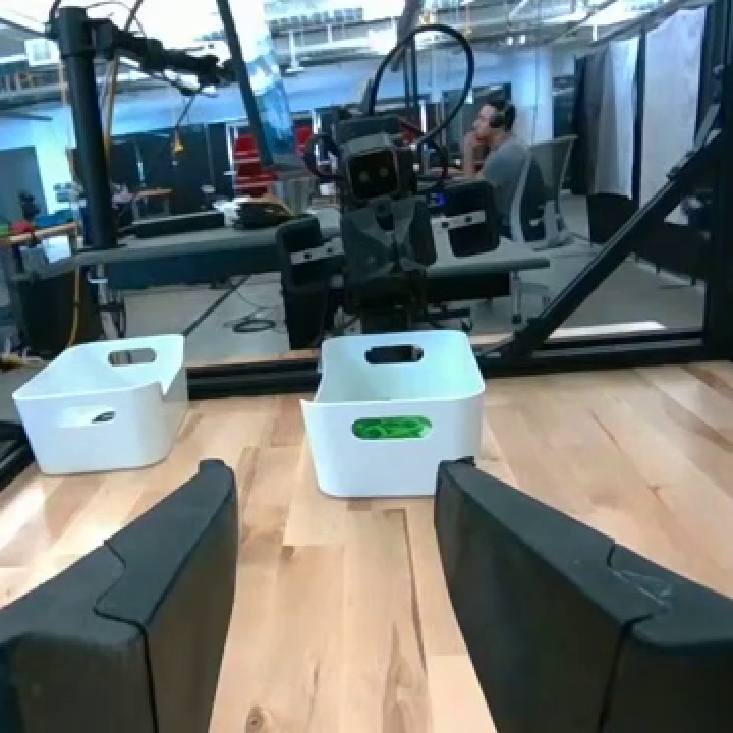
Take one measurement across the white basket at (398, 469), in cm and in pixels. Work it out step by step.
Real span ≈ 12.9 cm
Opposite edges: (304, 414), (481, 414)
Span in pixels = 481 - 304 = 177 px
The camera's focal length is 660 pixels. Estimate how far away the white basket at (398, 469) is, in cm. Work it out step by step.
Distance = focal length · real span / span in pixels = 660 · 12.9 / 177 = 48.1 cm
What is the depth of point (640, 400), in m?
0.630
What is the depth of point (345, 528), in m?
0.474
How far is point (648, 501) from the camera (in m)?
0.460
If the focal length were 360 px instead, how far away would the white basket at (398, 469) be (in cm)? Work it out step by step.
Distance = focal length · real span / span in pixels = 360 · 12.9 / 177 = 26.2 cm
